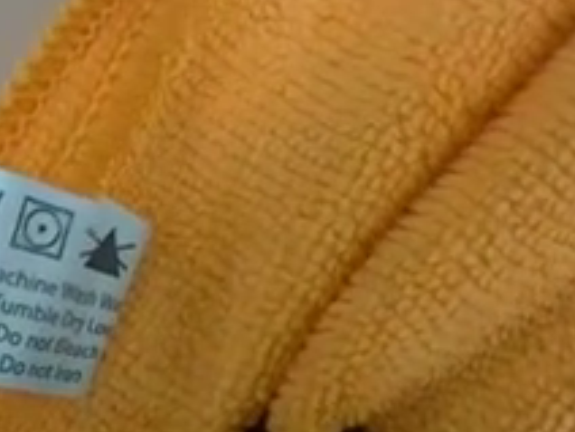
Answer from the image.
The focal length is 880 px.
How much distance separates the camera from the spot at pixel (494, 191) in mm?
Around 103mm.
How far away from the viewer does the spot at pixel (443, 357) sit in mm?
The camera is 101mm from the spot at pixel (443, 357).
Can you tell how far the spot at pixel (226, 72) is from the camera in mm?
Close to 107mm.
Would you say the spot at pixel (210, 194) sits under 50mm away from the camera? (Y/N)
N
Depth estimate for the spot at pixel (429, 254), please. Give it in mm.
It's 101mm away.
What depth does the camera see the spot at pixel (237, 52) at in mm?
Somewhere near 108mm.
From where this photo was taken, how far away is the spot at pixel (356, 232) in mm?
That's 104mm.
need distance the spot at pixel (237, 52) to the spot at pixel (443, 357)
Give it in mm.
approx 43mm
